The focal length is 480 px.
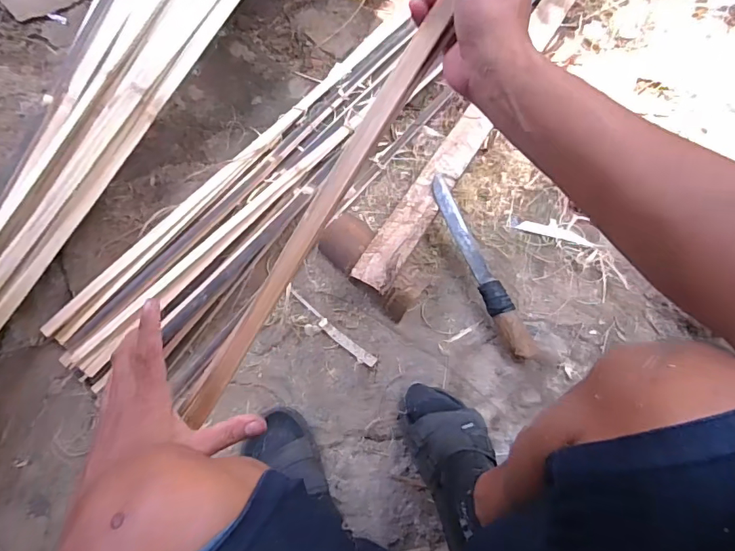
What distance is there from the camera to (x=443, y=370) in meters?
0.749

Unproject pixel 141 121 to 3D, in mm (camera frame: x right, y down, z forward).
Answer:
(-358, -244, 776)

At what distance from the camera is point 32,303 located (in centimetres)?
77.7

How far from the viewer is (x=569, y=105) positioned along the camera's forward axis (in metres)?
0.306

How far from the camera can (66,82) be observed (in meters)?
0.763

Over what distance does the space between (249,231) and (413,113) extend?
1.229 ft

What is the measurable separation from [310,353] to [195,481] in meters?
0.472

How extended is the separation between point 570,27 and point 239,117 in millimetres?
690

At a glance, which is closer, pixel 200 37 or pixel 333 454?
pixel 333 454

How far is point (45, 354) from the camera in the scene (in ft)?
2.452

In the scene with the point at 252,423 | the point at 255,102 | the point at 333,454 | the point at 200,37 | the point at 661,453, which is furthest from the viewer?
the point at 255,102

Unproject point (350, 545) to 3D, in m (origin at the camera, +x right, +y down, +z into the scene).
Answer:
(-0.013, 0.200, 0.358)

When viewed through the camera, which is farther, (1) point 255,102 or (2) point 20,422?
(1) point 255,102

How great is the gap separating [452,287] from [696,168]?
0.519 m

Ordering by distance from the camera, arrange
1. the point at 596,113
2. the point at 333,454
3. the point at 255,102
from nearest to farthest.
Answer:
the point at 596,113, the point at 333,454, the point at 255,102

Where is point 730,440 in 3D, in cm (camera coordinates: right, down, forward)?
(16.5, 7.5, 21.4)

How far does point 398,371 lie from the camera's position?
0.750 meters

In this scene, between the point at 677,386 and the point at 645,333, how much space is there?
1.899 ft

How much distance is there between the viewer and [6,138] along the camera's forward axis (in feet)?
2.862

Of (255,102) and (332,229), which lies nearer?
(332,229)

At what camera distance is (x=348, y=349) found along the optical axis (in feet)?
2.469

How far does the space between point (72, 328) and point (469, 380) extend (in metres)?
0.617

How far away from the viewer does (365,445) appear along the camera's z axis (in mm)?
725
